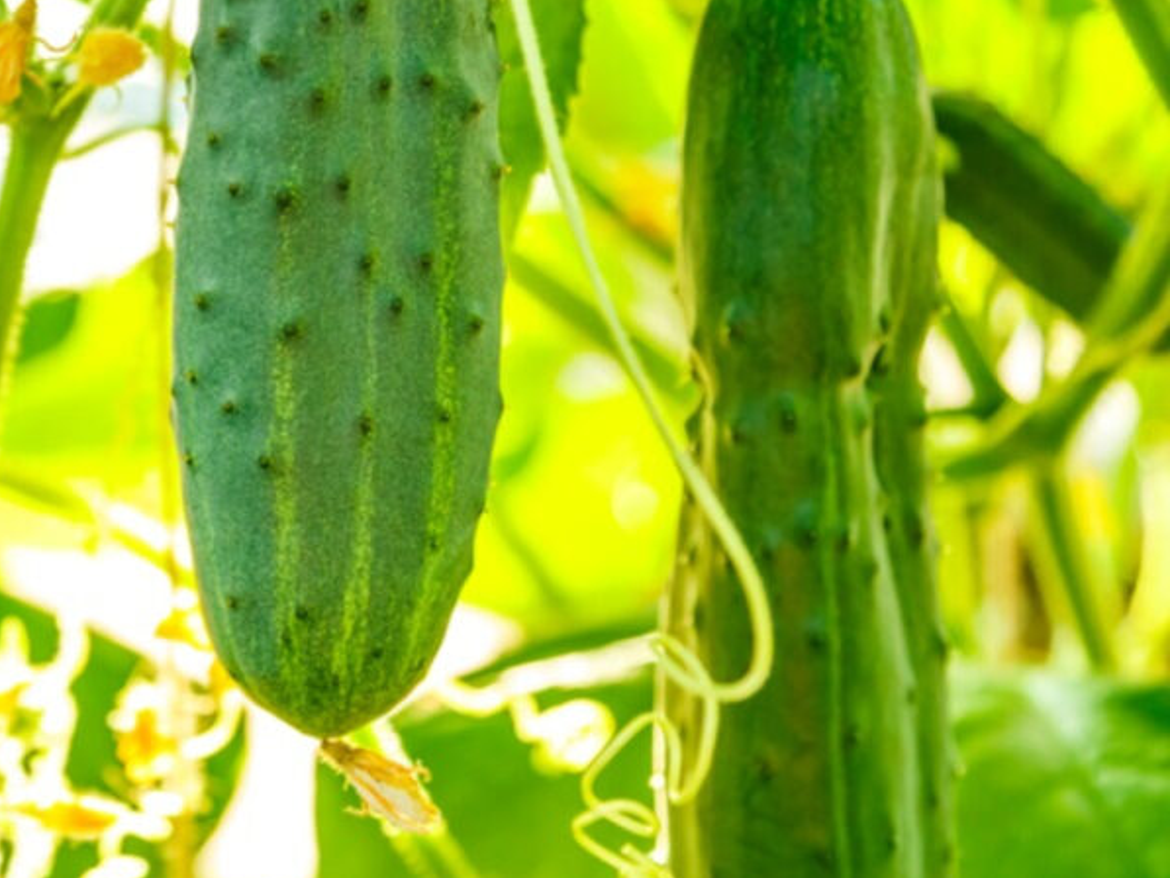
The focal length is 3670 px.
Prompt: Length of the wilted yellow flower seen at (385, 786) (longest side)? Tell me briefly.
Response: Estimated 0.014 meters.

